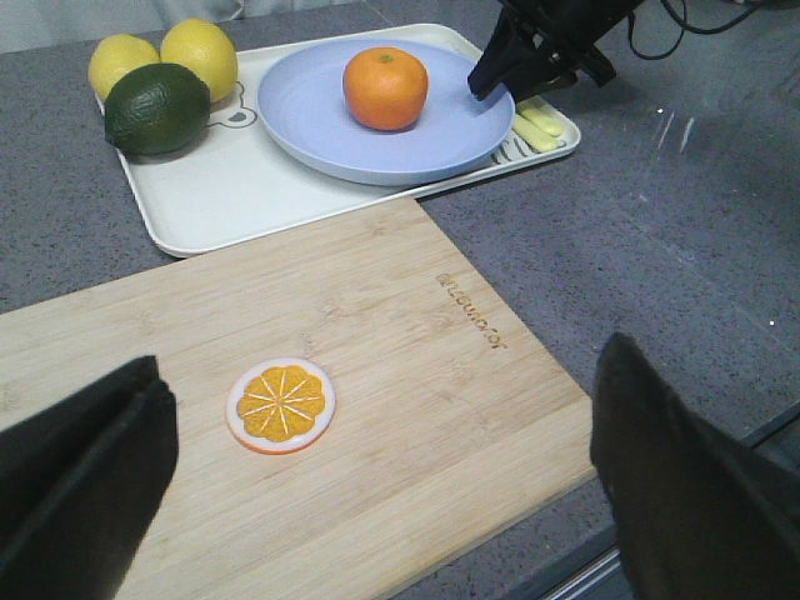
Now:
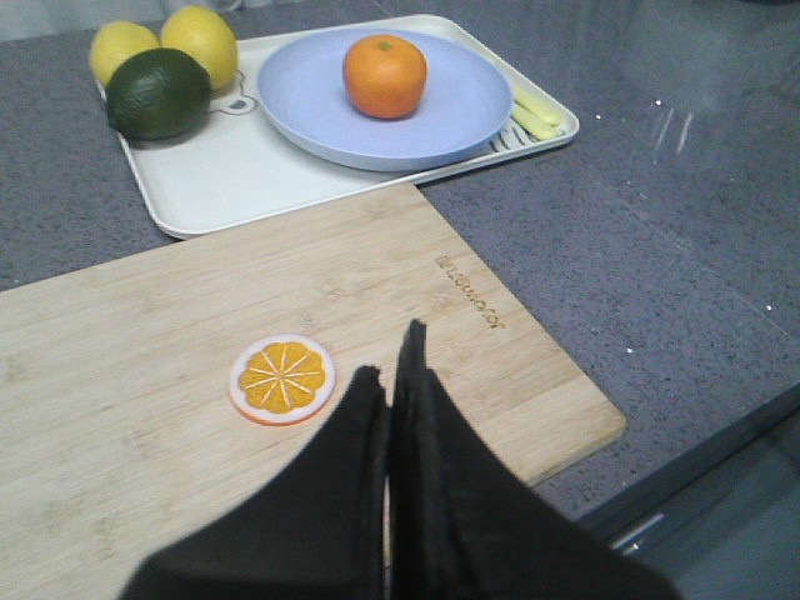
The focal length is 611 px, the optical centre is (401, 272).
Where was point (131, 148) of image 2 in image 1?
[130, 163]
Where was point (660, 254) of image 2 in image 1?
[663, 269]
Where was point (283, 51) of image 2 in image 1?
[283, 63]
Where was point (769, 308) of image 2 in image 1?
[772, 323]
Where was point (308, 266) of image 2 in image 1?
[307, 286]
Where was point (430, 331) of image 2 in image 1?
[431, 353]
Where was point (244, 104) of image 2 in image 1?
[244, 117]
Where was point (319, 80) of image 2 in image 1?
[318, 91]
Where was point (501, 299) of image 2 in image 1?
[503, 317]
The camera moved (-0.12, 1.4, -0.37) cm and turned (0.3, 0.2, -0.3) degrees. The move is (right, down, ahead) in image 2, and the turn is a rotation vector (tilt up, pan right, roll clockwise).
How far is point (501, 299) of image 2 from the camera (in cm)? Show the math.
Match in image 1: (503, 317)
Lens distortion: small
Without the rotation = (503, 317) rotated by (-0.3, -0.2, 0.3) degrees = (501, 321)
Disparity in y = 321 − 299 = 22 px
Pixels from centre = 321 − 272 = 49 px
Depth = (focal length × move down − pixels from centre × move ahead) ÷ disparity = (611 × 1.4 − 49 × (-0.37)) ÷ 22 = (855.4 − (-18.13)) ÷ 22 = 873.53 ÷ 22 = 39.7 cm
